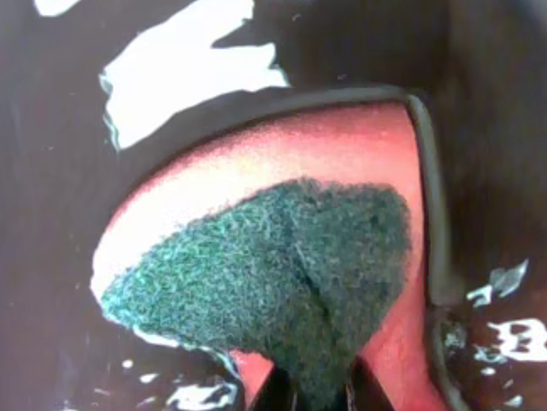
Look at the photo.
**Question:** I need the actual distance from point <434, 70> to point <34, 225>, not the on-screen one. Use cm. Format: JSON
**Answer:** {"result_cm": 7.5}

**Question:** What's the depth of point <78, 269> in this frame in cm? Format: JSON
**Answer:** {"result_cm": 10.2}

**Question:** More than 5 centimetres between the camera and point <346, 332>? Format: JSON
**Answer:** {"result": true}

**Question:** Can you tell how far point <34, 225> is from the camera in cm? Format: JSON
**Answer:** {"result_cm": 10.1}

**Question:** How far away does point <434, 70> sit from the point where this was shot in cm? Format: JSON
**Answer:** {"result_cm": 8.8}

